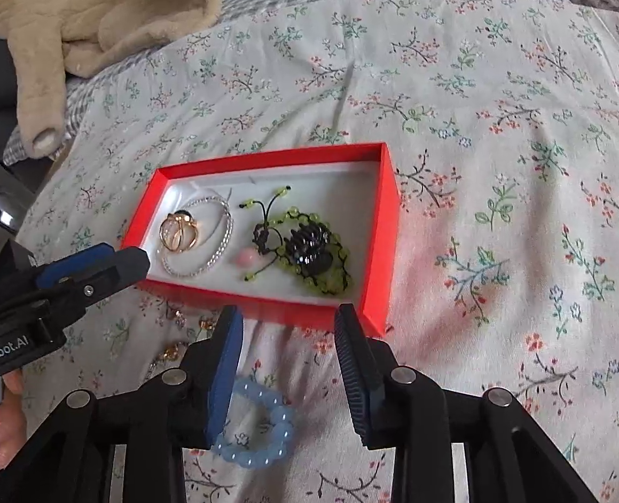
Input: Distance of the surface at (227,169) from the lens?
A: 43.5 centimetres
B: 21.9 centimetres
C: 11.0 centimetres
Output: B
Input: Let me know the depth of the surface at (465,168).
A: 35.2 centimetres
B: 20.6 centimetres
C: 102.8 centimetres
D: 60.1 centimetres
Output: B
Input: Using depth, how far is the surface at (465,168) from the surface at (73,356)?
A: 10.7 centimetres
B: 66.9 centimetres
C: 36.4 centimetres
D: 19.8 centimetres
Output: C
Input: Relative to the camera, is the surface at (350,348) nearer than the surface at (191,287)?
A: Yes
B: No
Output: A
